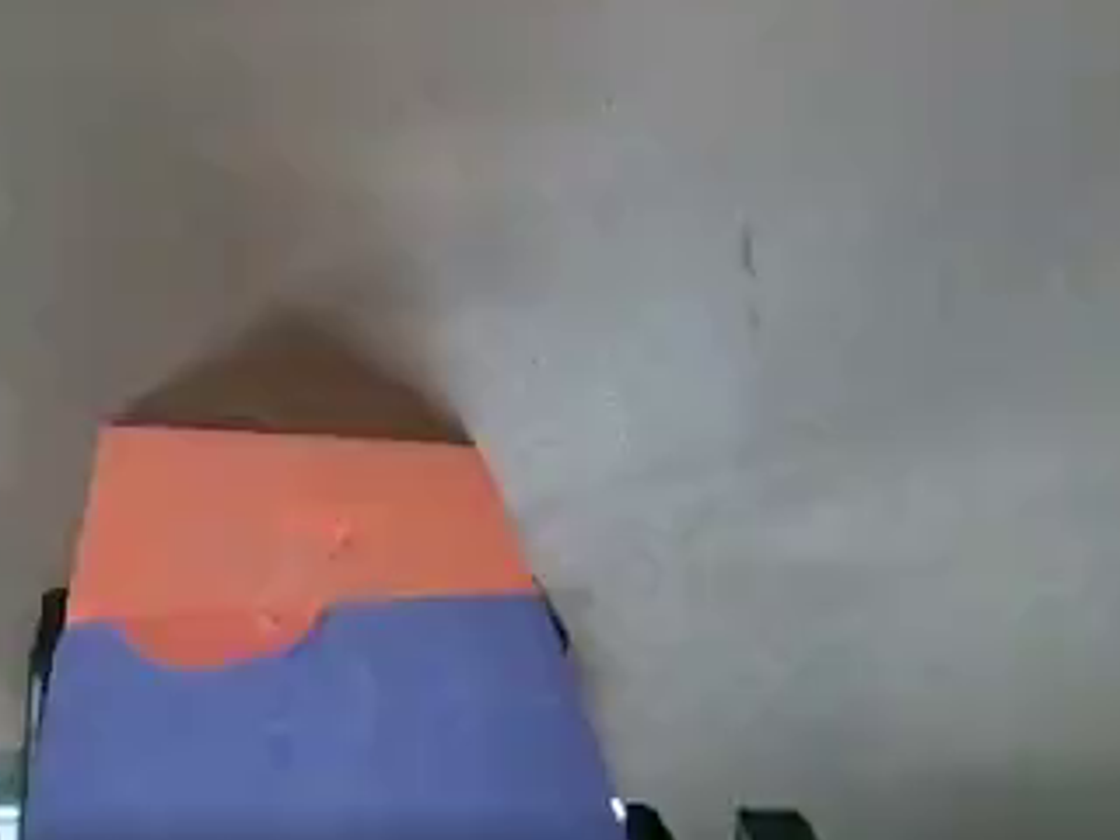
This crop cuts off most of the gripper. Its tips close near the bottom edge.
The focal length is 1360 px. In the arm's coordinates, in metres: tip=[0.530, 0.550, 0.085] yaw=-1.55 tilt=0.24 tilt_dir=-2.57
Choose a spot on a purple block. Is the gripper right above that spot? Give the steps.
Purple block: at (323, 827)
Spot straight below the gripper: (378, 830)
Offset right in the picture ≈ -0.006 m
Offset up in the picture ≈ 0.014 m
Picture right, in the arm's axes = (cos(yaw), sin(yaw)) = (cos(-1.55), sin(-1.55)) = (0.021, -1.000)
Picture up, in the arm's axes = (-sin(yaw), cos(yaw)) = (1.000, 0.021)
Move = offset right · picture right + offset up · picture up = -0.006 · (0.021, -1.000) + 0.014 · (1.000, 0.021) = (0.014, 0.006) m
Goal = tip + move = (0.530, 0.550) + (0.014, 0.006) = (0.544, 0.556) m
Length of the move = √(0.014² + 0.006²) = 0.015 m
Lined up (within 0.02 m)? 0.015 < 0.02, so yes
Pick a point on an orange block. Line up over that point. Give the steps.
Orange block: at (309, 530)
Spot straight below the gripper: (378, 830)
Offset right in the picture ≈ -0.006 m
Offset up in the picture ≈ 0.016 m
Picture right, in the arm's axes = (cos(yaw), sin(yaw)) = (cos(-1.55), sin(-1.55)) = (0.021, -1.000)
Picture up, in the arm's axes = (-sin(yaw), cos(yaw)) = (1.000, 0.021)
Move = offset right · picture right + offset up · picture up = -0.006 · (0.021, -1.000) + 0.016 · (1.000, 0.021) = (0.016, 0.006) m
Goal = tip + move = (0.530, 0.550) + (0.016, 0.006) = (0.546, 0.556) m
Length of the move = √(0.016² + 0.006²) = 0.017 m
Lined up before moving (within 0.02 m)? 0.017 < 0.02, so yes
